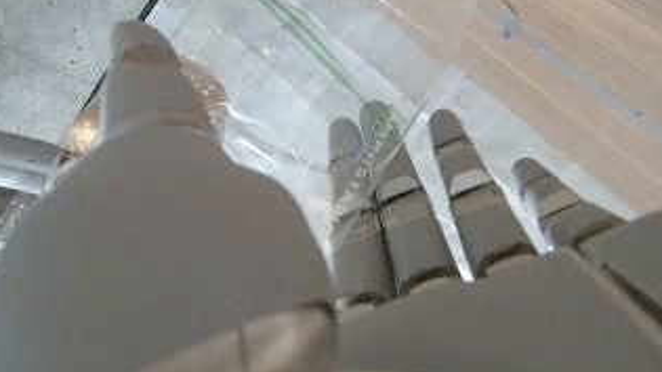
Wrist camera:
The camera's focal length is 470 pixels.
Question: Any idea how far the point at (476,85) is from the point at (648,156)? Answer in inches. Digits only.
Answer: 11.8

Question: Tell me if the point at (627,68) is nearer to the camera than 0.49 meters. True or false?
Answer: True

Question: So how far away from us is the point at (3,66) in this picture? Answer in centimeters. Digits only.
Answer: 94.8

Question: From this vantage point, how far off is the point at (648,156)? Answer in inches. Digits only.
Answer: 13.3

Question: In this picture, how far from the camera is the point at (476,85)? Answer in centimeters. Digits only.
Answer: 61.7

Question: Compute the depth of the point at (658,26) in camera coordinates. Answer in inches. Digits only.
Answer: 7.8

